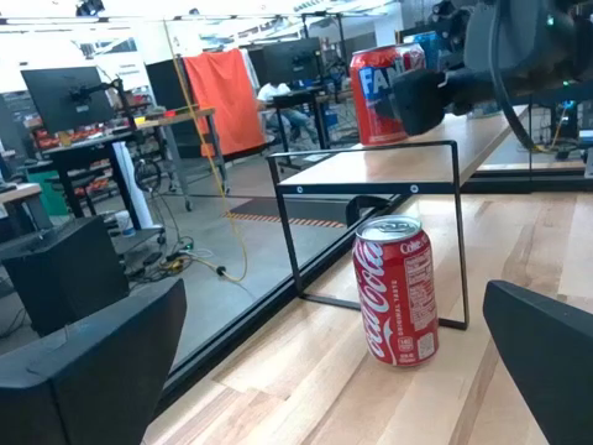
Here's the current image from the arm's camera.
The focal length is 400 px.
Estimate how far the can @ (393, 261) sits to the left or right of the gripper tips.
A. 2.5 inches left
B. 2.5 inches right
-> B.
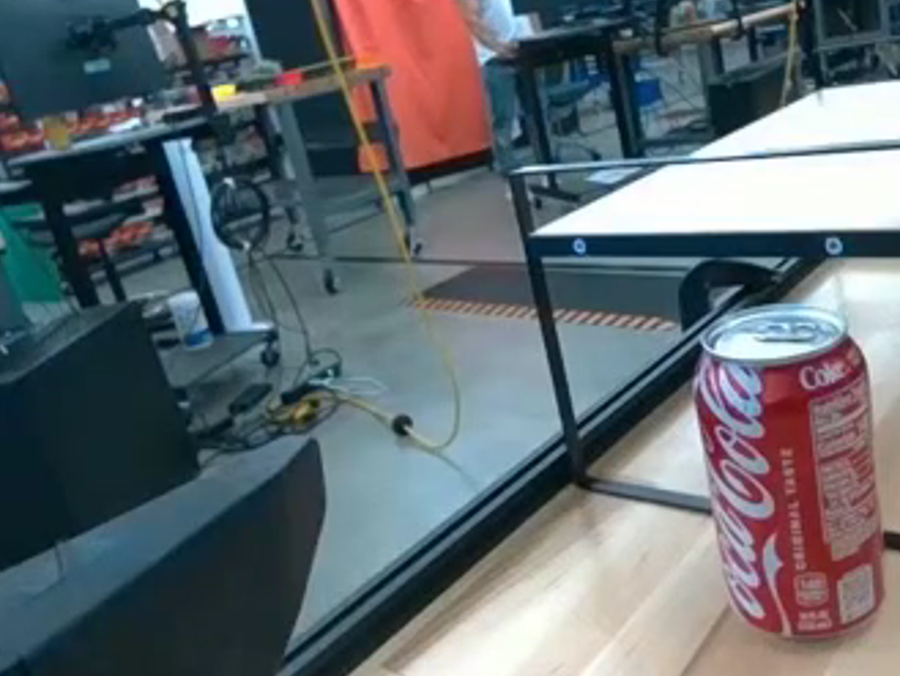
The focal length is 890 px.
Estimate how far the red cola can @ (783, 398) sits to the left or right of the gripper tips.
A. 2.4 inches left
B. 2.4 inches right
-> B.
